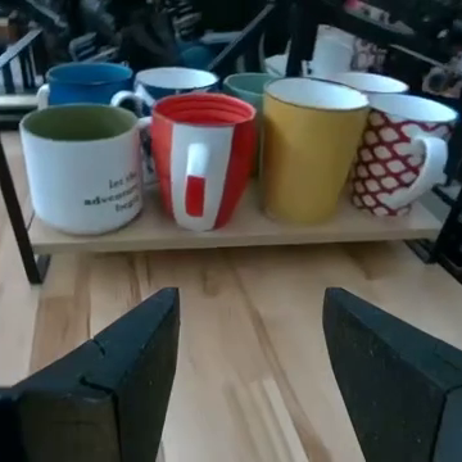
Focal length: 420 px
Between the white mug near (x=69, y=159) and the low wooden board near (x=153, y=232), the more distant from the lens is the low wooden board.
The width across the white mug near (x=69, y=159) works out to 3.7 in.
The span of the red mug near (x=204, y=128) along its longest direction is 5.0 in.
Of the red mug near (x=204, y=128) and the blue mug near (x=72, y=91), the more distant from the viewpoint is the blue mug.
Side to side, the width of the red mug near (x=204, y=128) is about 3.3 in.
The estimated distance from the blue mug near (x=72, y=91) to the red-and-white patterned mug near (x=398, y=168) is 12.6 in.
